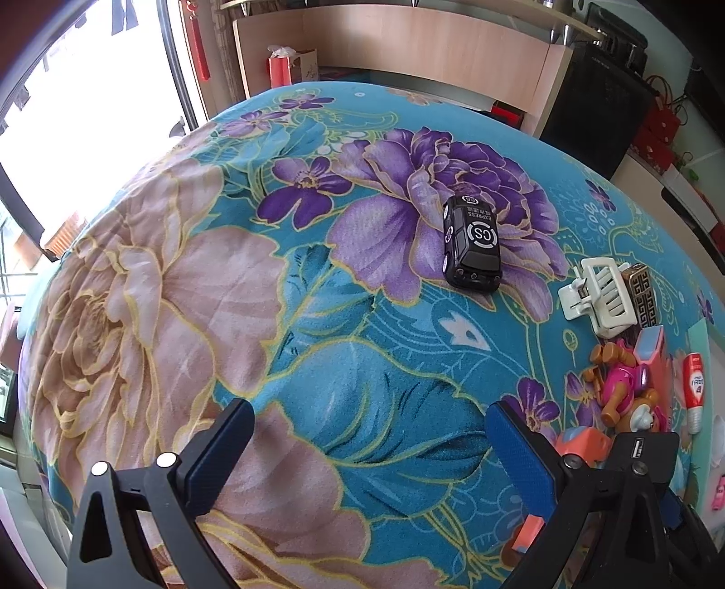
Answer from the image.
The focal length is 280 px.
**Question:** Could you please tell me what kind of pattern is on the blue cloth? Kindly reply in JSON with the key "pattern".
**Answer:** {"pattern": "floral"}

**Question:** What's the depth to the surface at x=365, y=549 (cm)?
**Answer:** 8.9

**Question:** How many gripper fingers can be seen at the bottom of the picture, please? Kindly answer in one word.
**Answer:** Two

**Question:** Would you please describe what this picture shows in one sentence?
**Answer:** A gripper reaches over a blue surface with a large flower print, where a black toy car sits near the middle and several small colourful toys and plastic items are gathered on the right.

